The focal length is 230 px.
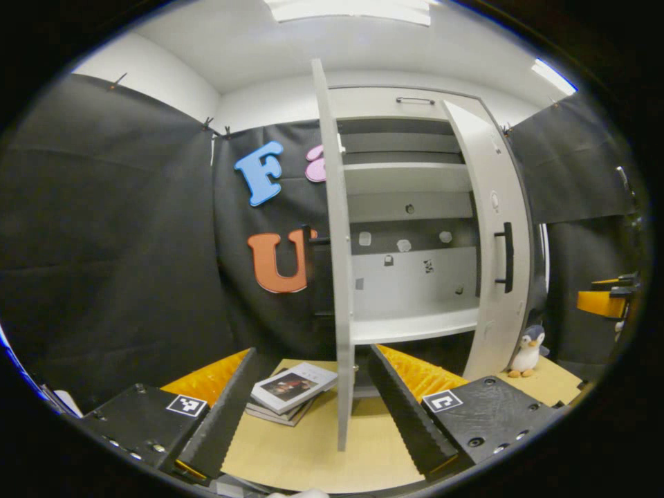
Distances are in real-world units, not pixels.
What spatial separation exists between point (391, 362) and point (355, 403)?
0.634m

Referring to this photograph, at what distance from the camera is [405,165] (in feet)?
1.575

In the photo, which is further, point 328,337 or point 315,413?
point 328,337

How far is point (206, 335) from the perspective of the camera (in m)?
0.803

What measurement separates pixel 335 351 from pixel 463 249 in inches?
30.65

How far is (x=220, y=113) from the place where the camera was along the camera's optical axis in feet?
4.153

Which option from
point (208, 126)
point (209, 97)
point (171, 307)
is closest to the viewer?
point (171, 307)

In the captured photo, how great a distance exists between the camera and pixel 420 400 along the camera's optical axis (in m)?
0.074

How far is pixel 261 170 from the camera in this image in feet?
3.269

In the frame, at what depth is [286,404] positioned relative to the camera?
46.2 centimetres

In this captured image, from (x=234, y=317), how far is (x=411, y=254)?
0.896 metres

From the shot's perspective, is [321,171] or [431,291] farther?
[321,171]

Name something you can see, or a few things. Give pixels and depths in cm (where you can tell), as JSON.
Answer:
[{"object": "wooden table", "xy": [301, 450]}, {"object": "pale cabinet", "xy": [411, 325], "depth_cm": 49.9}, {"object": "penguin toy", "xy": [528, 351]}]

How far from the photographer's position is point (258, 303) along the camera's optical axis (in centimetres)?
100.2

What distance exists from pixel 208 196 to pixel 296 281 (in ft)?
2.089

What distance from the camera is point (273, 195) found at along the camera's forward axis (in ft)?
3.280

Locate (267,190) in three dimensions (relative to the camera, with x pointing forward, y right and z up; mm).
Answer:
(1001, -308, 323)

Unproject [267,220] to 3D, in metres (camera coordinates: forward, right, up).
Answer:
(1.007, -0.305, 0.152)
